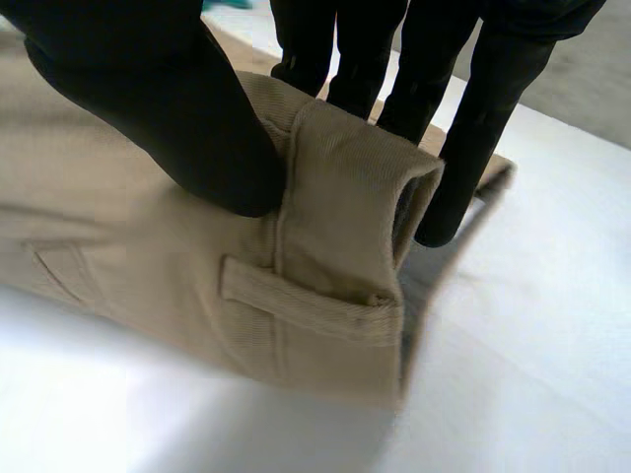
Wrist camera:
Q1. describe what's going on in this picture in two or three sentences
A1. black robotic-looking fingers are reaching down over a tan piece of clothing with stitched seams and what look like belt loops. the garment is lying on a white surface, and parts of the shot are a bit blurry.

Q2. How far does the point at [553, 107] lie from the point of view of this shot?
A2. It's about 60 cm away.

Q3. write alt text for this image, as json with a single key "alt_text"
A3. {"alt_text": "close-up of a black gripper hand touching the stitched edge of a tan garment on a white surface"}

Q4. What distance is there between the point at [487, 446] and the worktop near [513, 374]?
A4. About 4 cm, straight-line.

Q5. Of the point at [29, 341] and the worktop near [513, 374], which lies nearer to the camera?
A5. It looks like the point at [29, 341] is nearer.

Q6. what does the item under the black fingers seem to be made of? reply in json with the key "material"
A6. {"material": "woven cotton-like fabric"}

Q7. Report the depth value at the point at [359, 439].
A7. About 16 cm.

